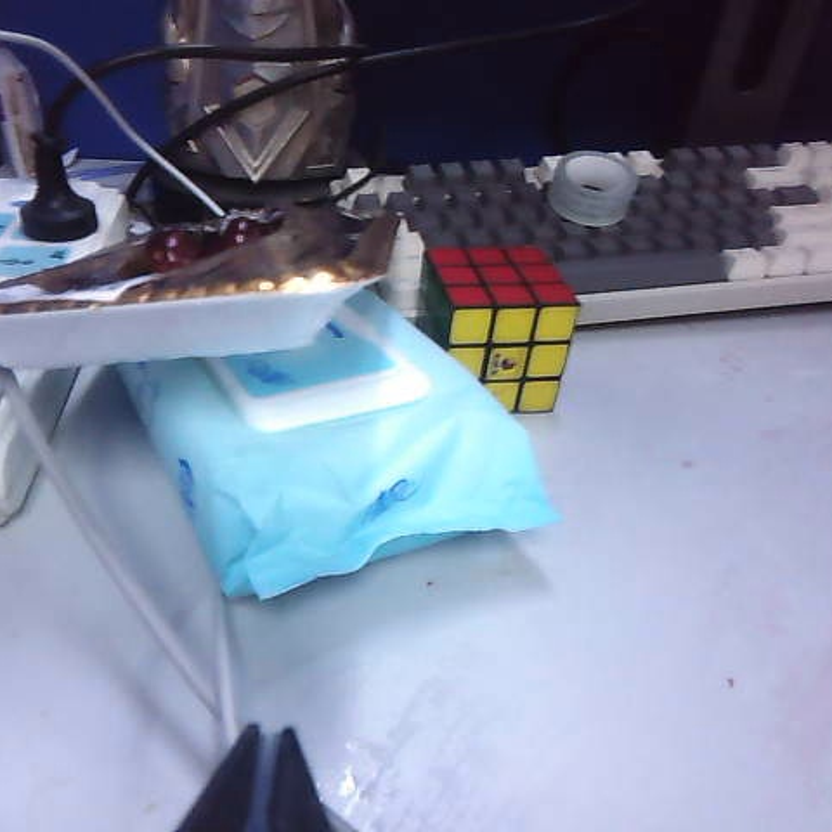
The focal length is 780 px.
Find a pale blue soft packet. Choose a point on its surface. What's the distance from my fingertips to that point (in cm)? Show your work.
Where the fingertips would meet: at (268, 733), depth ~ 9.5 cm
Pale blue soft packet: at (293, 507), depth ~ 23.7 cm
Ahead = object depth - fingertip depth = 23.7 - 9.5 = 14.2 cm
Right of the fingertips ~ -0.6 cm
Down from the fingertips ~ -1.1 cm
Total distance = sqrt(ahead**2 + right**2 + down**2) = sqrt(14.2**2 + (-0.6)**2 + (-1.1)**2) = 14.3 cm
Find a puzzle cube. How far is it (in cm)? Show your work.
Pixel: (501, 307)
Opposite edges: (430, 329), (572, 329)
Size in the image = 572 - 430 = 142 px
Physical size ~ 6.1 cm
Distance from the camera = focal length * physical size / size in the image = 780 * 6.1 / 142 = 33.5 cm
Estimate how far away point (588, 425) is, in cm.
34.8
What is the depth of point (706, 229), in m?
0.42
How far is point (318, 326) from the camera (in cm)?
22.1
